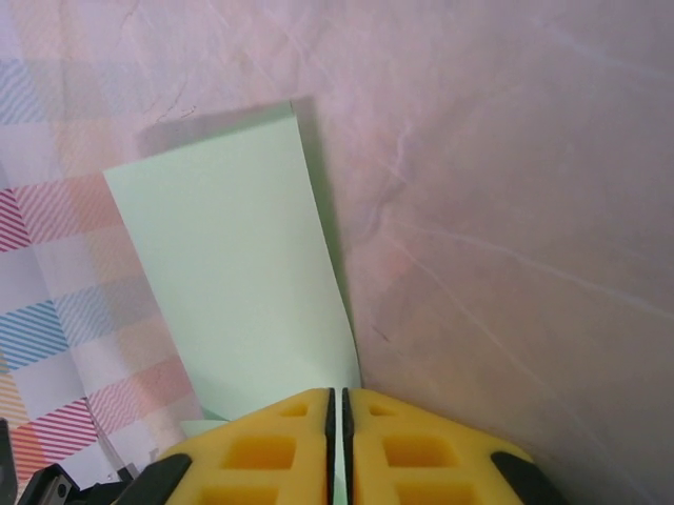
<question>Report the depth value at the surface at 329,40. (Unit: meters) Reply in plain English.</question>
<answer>The distance between the lens and the surface at 329,40 is 0.070 m.</answer>
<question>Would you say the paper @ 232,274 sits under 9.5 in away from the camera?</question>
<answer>yes</answer>
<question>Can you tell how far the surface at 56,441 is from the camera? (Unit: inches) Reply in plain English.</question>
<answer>From the viewpoint of this photo, the surface at 56,441 is 25.7 in away.</answer>
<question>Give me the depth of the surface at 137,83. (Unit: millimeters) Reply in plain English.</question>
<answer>In camera coordinates, the surface at 137,83 has a depth of 136 mm.</answer>
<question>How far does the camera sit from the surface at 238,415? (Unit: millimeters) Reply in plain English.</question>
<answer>The range from the camera to the surface at 238,415 is 150 mm.</answer>
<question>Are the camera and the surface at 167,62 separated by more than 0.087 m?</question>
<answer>yes</answer>
